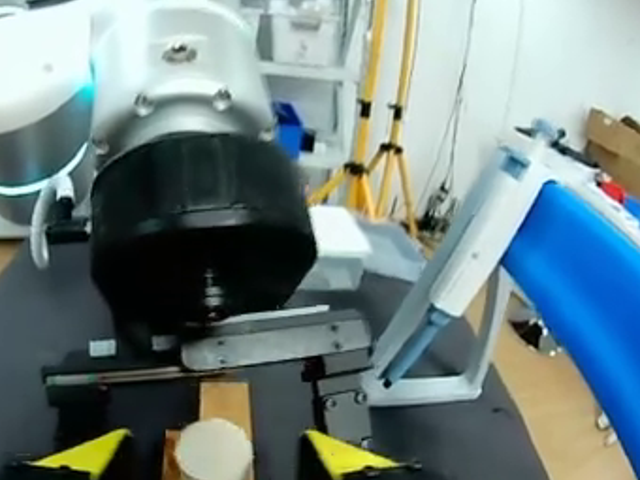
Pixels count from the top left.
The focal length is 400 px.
Operator: farther from camera: the spot at pixel (6, 413) than the spot at pixel (544, 221)?
Robot: Yes
Operator: camera to the spot at pixel (428, 40) longer than camera to the spot at pixel (337, 215)?
Robot: Yes
Operator: So how far away from us is the spot at pixel (34, 400) in this picture? Answer in centimetres.
Robot: 29.4
Operator: Which sits closer to the camera, the spot at pixel (100, 256) or the spot at pixel (170, 345), in this frame?
Robot: spot at pixel (100, 256)
Operator: What's the length of the vector from the spot at pixel (170, 345) to the spot at pixel (34, 400)? Answer in centimetres.
Robot: 29.3
Operator: What's the straight distance from the spot at pixel (100, 256) over to the spot at pixel (428, 40)? Answer in centimetres.
Robot: 251.2
